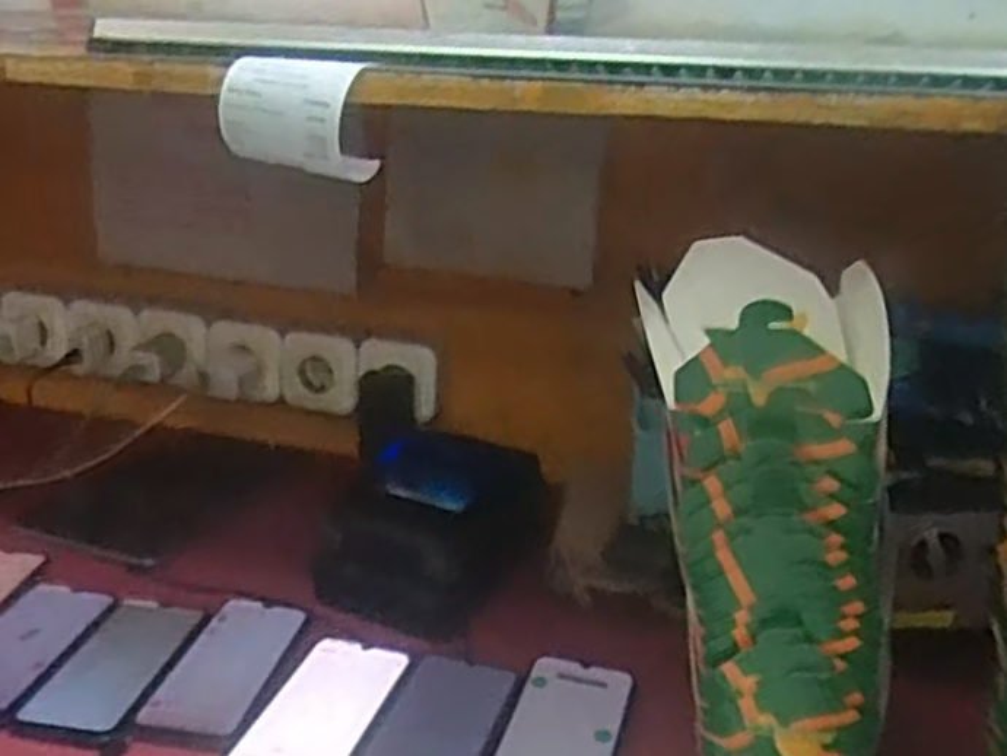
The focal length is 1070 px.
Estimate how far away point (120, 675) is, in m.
0.76
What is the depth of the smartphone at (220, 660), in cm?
78.0
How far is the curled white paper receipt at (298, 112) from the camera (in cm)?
63.1
